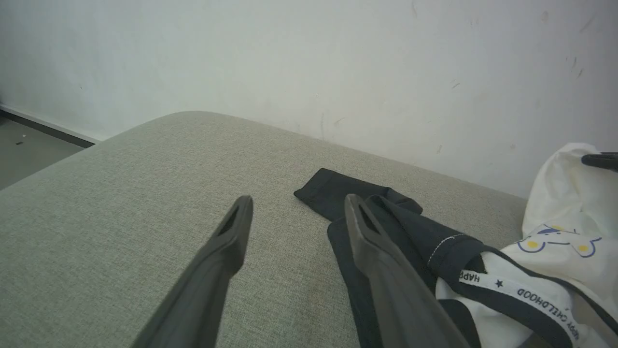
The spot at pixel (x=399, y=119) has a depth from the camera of 20in.
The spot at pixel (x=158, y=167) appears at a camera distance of 11in.
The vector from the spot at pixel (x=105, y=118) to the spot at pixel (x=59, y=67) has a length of 9in.
